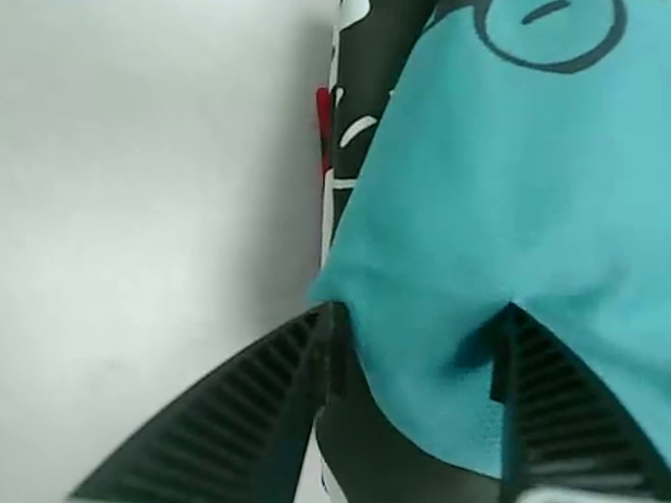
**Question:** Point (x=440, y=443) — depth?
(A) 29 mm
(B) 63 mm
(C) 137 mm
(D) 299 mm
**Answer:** C

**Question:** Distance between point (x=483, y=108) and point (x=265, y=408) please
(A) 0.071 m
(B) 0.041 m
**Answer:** A

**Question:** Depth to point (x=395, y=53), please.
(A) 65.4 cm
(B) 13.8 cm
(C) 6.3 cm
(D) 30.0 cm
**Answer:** B

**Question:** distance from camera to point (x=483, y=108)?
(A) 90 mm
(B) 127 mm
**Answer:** B

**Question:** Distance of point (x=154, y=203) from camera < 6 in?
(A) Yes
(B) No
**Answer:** B

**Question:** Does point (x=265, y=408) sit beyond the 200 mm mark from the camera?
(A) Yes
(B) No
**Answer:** B

